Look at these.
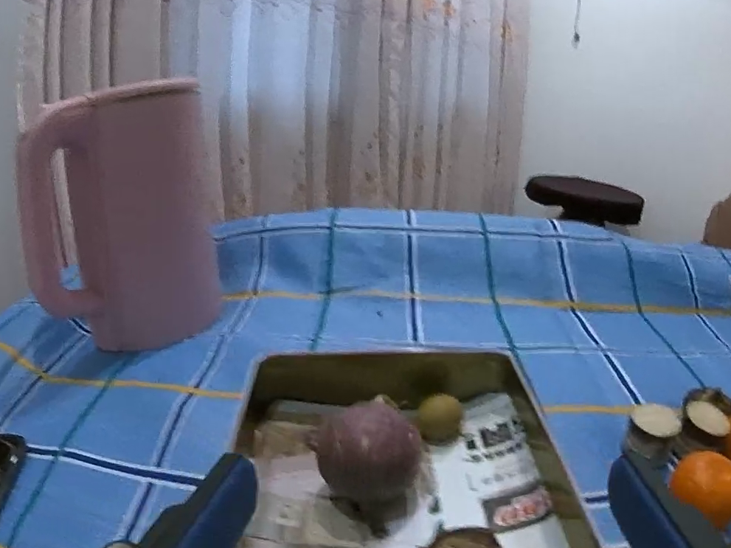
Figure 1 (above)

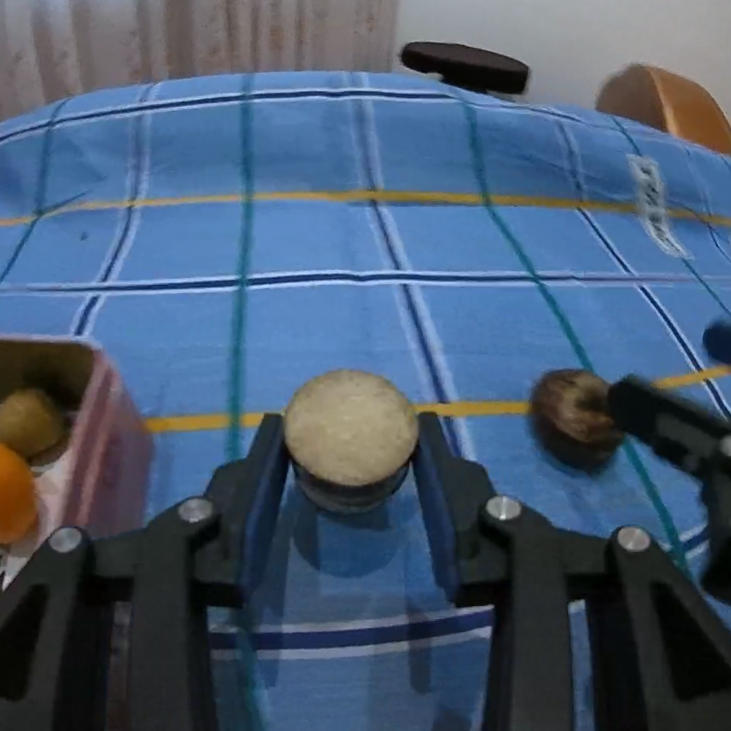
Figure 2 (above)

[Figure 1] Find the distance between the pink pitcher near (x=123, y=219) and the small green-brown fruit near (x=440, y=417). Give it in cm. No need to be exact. 27
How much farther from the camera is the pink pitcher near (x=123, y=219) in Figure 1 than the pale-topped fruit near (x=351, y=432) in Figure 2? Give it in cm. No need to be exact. 17
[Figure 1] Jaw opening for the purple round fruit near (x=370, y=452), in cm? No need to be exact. 5
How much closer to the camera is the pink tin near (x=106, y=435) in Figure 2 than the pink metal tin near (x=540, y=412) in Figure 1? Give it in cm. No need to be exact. 11
